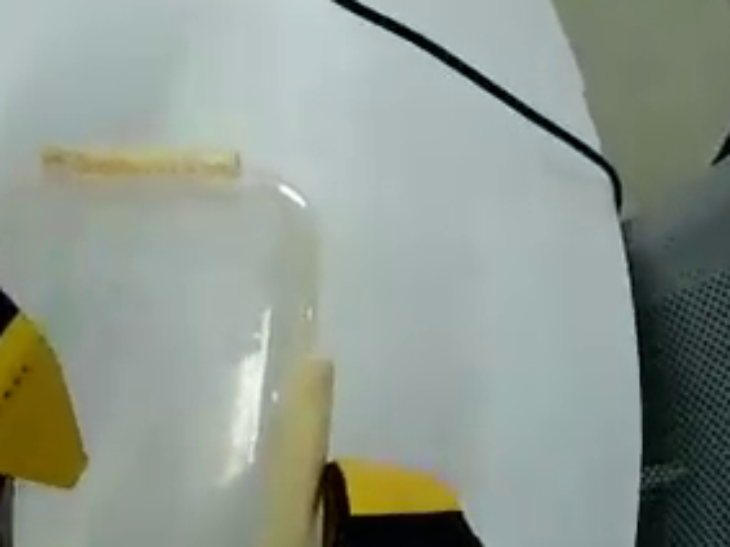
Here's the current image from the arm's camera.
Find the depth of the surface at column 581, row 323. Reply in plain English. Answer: In this image, the depth of the surface at column 581, row 323 is roughly 230 millimeters.
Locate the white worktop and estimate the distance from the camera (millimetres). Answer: column 233, row 27, 276 millimeters
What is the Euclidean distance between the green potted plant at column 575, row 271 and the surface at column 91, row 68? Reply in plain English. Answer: I don't see the green potted plant anywhere in the frame.
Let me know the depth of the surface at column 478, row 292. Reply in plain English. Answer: The surface at column 478, row 292 sits 229 millimeters from the camera.
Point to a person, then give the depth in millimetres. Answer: No person in view, so I can't say.
